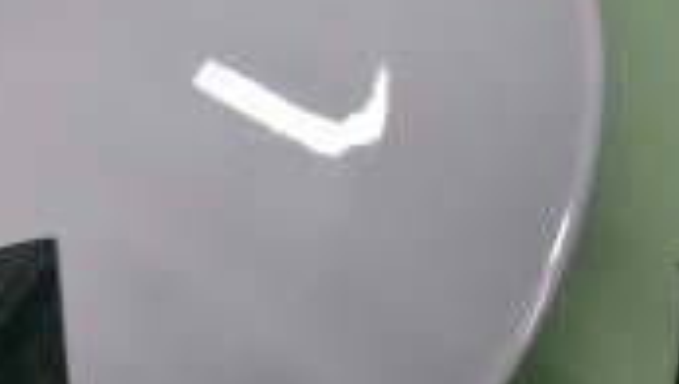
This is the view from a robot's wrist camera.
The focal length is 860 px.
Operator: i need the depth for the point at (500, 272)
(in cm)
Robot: About 12.3 centimeters
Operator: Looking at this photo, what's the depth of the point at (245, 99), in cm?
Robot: About 14.9 centimeters
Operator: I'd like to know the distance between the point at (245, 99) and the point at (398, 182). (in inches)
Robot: About 1.3 inches
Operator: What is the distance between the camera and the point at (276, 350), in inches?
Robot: About 4.9 inches
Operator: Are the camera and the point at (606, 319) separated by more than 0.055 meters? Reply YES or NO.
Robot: YES
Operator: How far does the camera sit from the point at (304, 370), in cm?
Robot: About 12.3 centimeters
